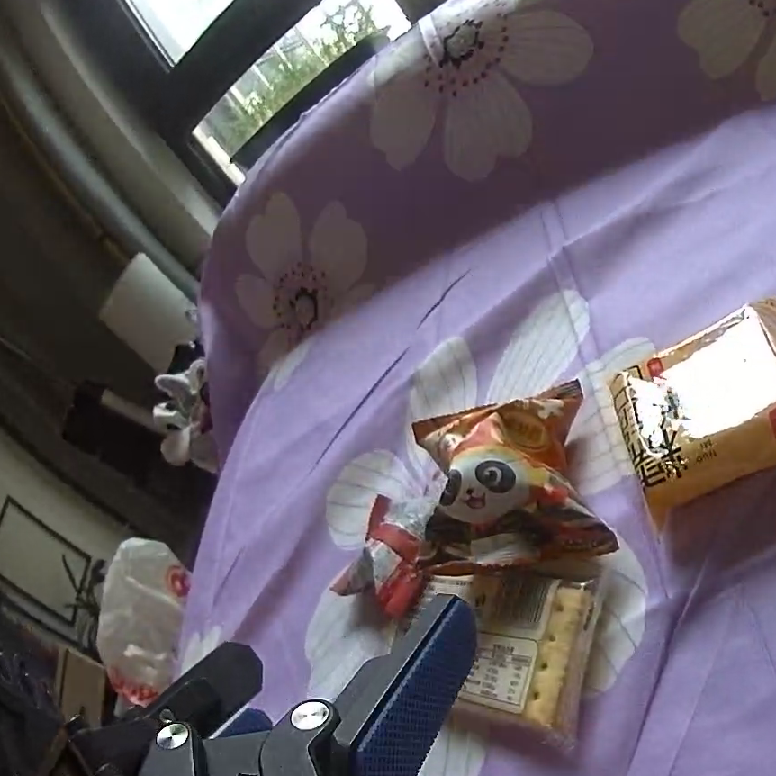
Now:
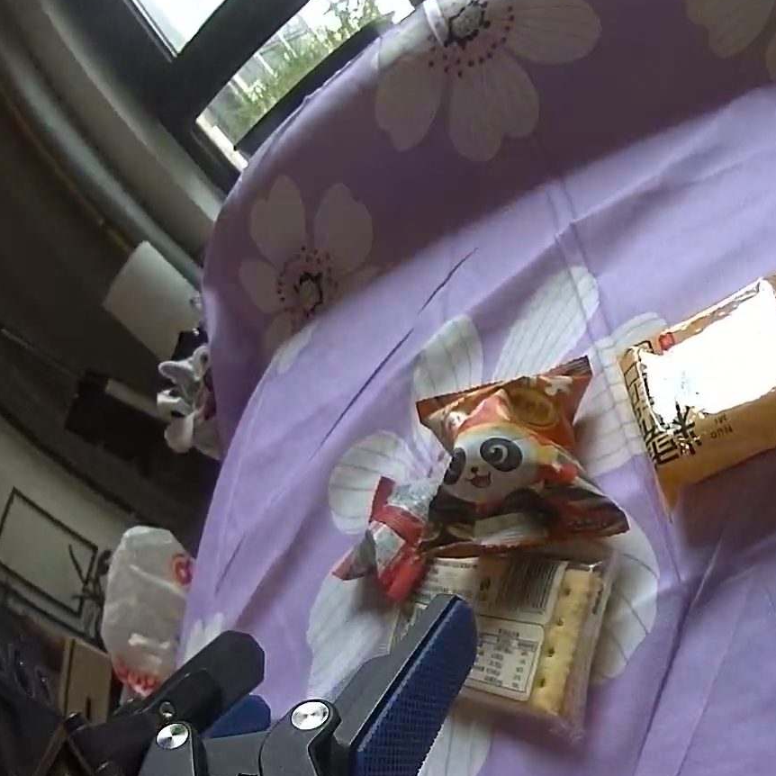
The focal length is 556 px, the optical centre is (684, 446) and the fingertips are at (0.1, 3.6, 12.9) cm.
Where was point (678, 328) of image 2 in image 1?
[666, 353]
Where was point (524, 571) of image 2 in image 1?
[518, 588]
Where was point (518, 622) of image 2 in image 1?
[512, 638]
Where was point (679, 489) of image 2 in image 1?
[666, 510]
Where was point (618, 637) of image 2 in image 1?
[608, 652]
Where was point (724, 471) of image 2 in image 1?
[709, 493]
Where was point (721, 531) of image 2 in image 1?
[707, 551]
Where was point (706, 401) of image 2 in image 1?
[692, 426]
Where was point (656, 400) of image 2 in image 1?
[645, 424]
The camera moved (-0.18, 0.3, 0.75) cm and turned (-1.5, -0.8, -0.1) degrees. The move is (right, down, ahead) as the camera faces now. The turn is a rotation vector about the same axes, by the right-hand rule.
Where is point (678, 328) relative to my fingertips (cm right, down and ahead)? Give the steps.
Match in image 1: (666, 353)
Lens distortion: too large to triangulate
Depth ≈ 20.8 cm
Right of the camera = (x - centre x) · depth / focal length = (678 - 684) · 20.8 / 556 = -0.2 cm
Down from the camera = (y - centre y) · depth / focal length = (328 - 446) · 20.8 / 556 = -4.4 cm
From the fingertips = (right, down, depth) - fingertips = (-0.2, -4.4, 20.8) - (0.1, 3.6, 12.9) = (-0.3, -8.0, 7.9) cm
Would the fingertips close on that exact spot? no
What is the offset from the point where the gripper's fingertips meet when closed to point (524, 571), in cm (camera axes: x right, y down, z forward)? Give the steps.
Match in image 1: (518, 588)
Lens distortion: small
With the camera's turn undone = (518, 588) rotated by (1.5, 0.8, 0.1) degrees = (527, 572)
Shift in x = 527 - 524 = 3 px, too small to triangulate
Depth ≈ 19.3 cm
Right of the camera ≈ -5.8 cm
Down from the camera ≈ 4.5 cm
From the fingertips = (right, down, depth) - fingertips = (-5.8, 4.5, 19.3) - (0.1, 3.6, 12.9) = (-5.9, 0.9, 6.4) cm
Would the fingertips close on that exact spot? no
